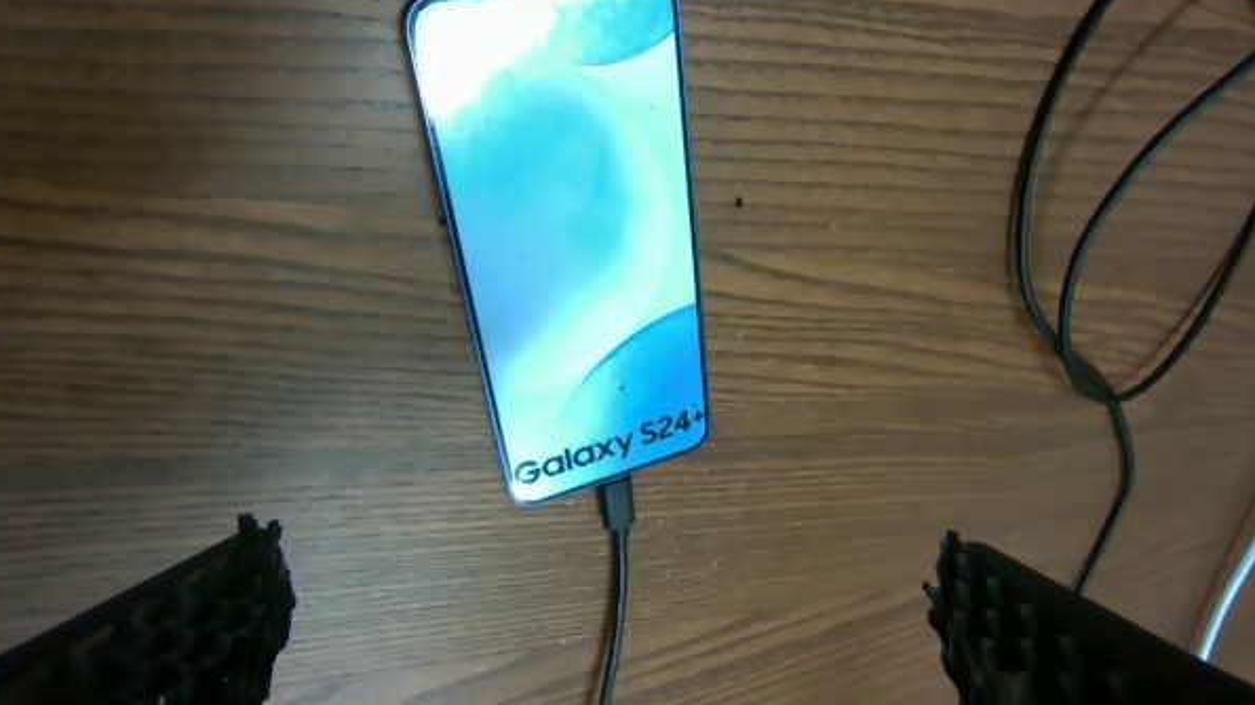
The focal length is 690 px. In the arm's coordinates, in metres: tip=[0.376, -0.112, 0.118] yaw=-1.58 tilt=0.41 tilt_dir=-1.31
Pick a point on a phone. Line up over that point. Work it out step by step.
Phone: pixel (547, 53)
Where the gripper would land: (449, 303)
Error right in the image ≈ 0.029 m
Error up in the image ≈ 0.070 m
Image right, in the arm's axes = (cos(yaw), sin(yaw)) = (cos(-1.58), sin(-1.58)) = (-0.009, -1.000)
Image up, in the arm's axes = (-sin(yaw), cos(yaw)) = (1.000, -0.009)
Move = error right × image right + error up × image up = 0.029 × (-0.009, -1.000) + 0.070 × (1.000, -0.009) = (0.070, -0.030) m
Target = tip + move = (0.376, -0.112) + (0.070, -0.030) = (0.446, -0.142) m
Distance to move = √(0.070² + (-0.030)²) = 0.076 m
Already lined up (within 0.02 m)? 0.076 ≥ 0.02, so no
